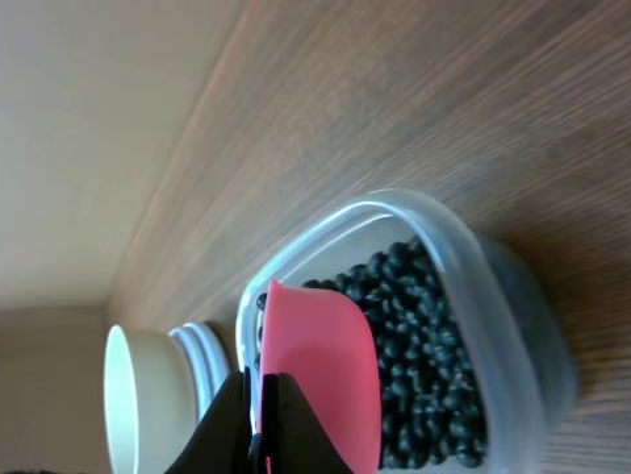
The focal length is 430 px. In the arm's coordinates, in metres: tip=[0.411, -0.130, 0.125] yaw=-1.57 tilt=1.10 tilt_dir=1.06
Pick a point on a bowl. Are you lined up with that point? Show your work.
Bowl: at (517, 348)
Going straight down, the gripper lands at: (550, 335)
Offset right in the picture ≈ 0.017 m (measured in the arm's xy plane; from this camera angle, the point appears left of the landing spot)
Offset up in the picture ≈ 0.005 m (measured in the arm's xy plane; from this camera angle, the point appears below the landing spot)
Picture right, in the arm's axes = (cos(yaw), sin(yaw)) = (cos(-1.57), sin(-1.57)) = (0.001, -1.000)
Picture up, in the arm's axes = (-sin(yaw), cos(yaw)) = (1.000, 0.001)
Move = offset right × picture right + offset up × picture up = 0.017 × (0.001, -1.000) + 0.005 × (1.000, 0.001) = (0.005, -0.017) m
New position = tip + move = (0.411, -0.130) + (0.005, -0.017) = (0.416, -0.147) m
Length of the move = √(0.005² + (-0.017)²) = 0.018 m
Lined up (within 0.02 m)? 0.018 < 0.02, so yes
